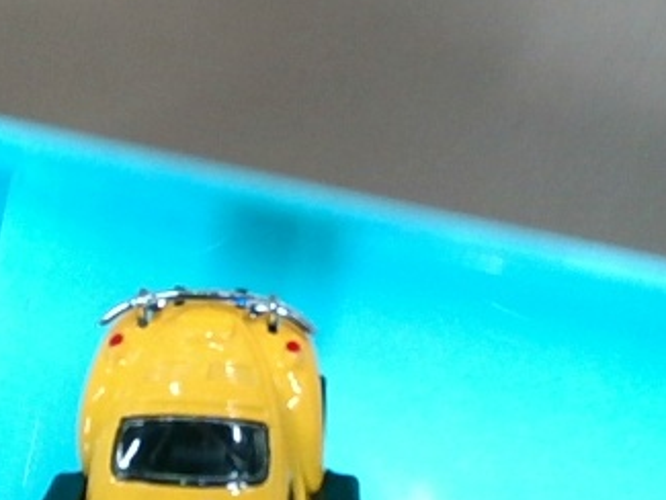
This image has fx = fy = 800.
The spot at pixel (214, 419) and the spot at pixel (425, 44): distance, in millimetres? I get 206 millimetres.
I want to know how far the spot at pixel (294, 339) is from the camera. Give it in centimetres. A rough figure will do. Maybe 15 centimetres.
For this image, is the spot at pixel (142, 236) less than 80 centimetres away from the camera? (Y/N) Y
